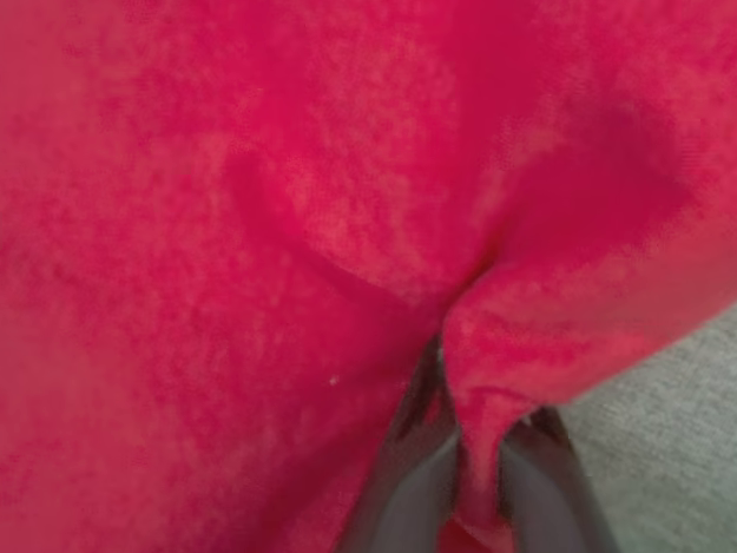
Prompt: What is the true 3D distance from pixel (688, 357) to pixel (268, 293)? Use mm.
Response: Somewhere around 71 mm.

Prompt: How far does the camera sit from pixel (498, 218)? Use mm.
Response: The depth is 89 mm.

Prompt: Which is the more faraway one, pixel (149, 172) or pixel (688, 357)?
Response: Looks like pixel (149, 172).

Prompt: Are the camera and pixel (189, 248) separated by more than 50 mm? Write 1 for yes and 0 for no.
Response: 1

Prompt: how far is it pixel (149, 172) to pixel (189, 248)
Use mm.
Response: Roughly 15 mm.

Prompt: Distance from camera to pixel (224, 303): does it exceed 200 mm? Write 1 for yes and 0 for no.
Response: 0

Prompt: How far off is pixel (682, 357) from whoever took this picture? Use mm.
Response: Pixel (682, 357) sits about 85 mm away.

